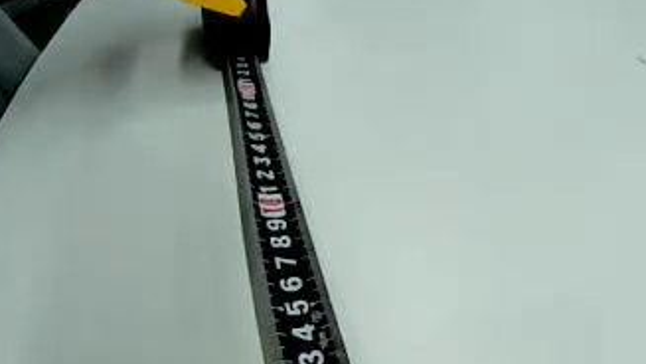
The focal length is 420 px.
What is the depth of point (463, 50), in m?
0.283
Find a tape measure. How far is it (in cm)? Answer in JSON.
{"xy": [307, 361], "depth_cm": 13.1}
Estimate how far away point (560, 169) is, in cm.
19.8
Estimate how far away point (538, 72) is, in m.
0.261
